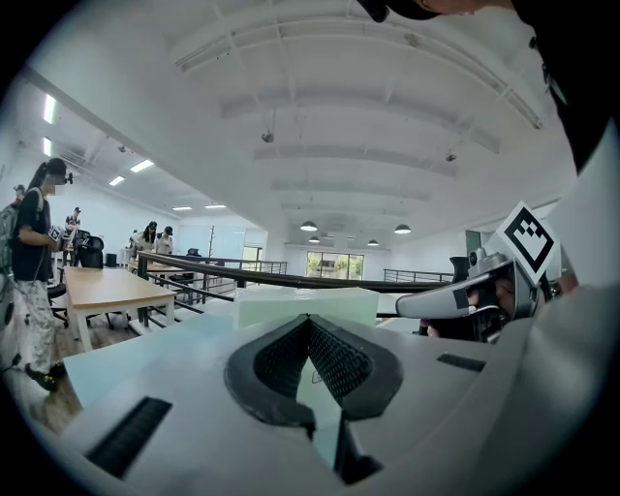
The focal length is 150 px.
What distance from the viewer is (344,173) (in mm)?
3988

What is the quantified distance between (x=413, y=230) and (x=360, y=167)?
13.315ft

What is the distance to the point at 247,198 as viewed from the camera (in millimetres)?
3724

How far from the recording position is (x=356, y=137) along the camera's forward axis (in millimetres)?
2723

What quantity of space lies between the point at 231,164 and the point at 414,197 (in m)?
5.657

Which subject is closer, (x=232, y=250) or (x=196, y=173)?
(x=196, y=173)

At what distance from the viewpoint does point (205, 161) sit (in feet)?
6.734

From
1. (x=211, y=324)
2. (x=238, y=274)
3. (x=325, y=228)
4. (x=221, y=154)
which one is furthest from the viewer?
(x=325, y=228)

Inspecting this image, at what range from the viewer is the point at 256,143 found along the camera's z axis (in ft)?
9.722

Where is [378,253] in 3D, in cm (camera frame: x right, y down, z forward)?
(368.8, 44.4, 711.6)

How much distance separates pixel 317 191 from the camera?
4.830m

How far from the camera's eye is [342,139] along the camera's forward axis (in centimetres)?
286.9

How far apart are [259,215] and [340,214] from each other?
3508 millimetres

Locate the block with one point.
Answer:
[304,302]

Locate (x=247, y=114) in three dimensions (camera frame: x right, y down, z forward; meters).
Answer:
(-1.116, -2.439, 2.074)

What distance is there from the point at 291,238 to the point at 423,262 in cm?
605.9

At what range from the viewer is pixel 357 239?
7191mm

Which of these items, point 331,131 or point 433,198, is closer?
point 331,131
